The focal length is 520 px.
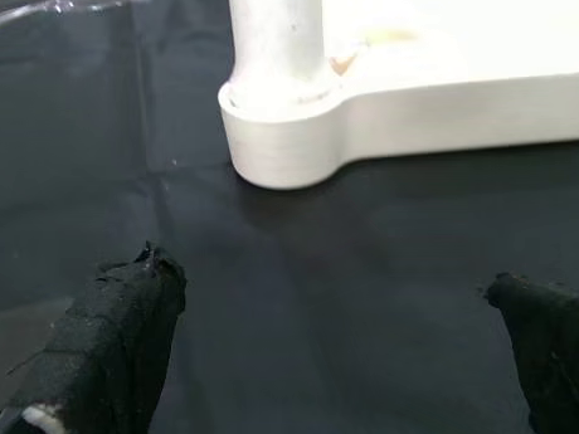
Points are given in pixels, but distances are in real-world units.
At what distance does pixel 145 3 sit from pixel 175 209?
0.33 metres

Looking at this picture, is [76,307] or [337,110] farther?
[337,110]

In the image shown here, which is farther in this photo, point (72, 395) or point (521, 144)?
point (521, 144)

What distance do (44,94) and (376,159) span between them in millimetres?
221

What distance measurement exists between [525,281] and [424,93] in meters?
0.15

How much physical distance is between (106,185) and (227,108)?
2.80 inches

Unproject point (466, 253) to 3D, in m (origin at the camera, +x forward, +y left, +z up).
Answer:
(0.195, -0.068, -0.014)

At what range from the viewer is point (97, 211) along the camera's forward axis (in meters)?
0.23

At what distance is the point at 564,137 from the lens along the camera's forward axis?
0.799ft

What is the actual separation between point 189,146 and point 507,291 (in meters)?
0.20

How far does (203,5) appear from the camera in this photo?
0.45 m

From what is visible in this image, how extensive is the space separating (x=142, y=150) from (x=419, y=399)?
0.613 ft

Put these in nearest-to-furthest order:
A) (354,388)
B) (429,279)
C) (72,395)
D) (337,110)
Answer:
(72,395) → (354,388) → (429,279) → (337,110)

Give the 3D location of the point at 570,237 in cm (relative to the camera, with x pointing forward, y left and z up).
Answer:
(19.8, -11.2, -0.8)

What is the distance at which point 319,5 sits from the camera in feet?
0.69

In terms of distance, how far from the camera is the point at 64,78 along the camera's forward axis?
350 mm

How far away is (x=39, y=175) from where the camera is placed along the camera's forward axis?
26.0 centimetres

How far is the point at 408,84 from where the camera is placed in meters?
0.22

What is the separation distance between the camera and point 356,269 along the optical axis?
193mm

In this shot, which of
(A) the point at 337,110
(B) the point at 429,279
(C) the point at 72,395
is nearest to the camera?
(C) the point at 72,395

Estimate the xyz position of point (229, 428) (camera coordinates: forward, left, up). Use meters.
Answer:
(0.147, 0.017, -0.061)

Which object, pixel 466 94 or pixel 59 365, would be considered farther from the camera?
pixel 466 94

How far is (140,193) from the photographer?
0.24m
